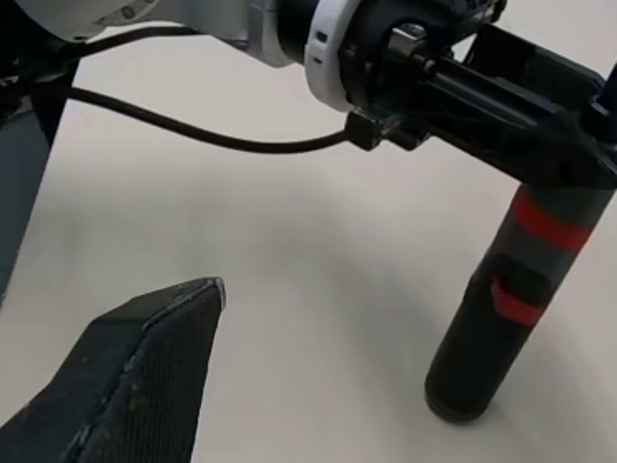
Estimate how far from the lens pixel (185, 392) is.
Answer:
It's about 8.8 cm away.
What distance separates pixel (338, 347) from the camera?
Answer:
Around 32.5 cm.
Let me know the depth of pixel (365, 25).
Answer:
Close to 21.4 cm.
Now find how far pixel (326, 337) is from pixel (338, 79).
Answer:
Around 14.7 cm, point to point.
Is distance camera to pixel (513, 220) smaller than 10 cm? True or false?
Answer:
False
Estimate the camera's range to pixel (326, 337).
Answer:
It's roughly 32.9 cm from the lens.
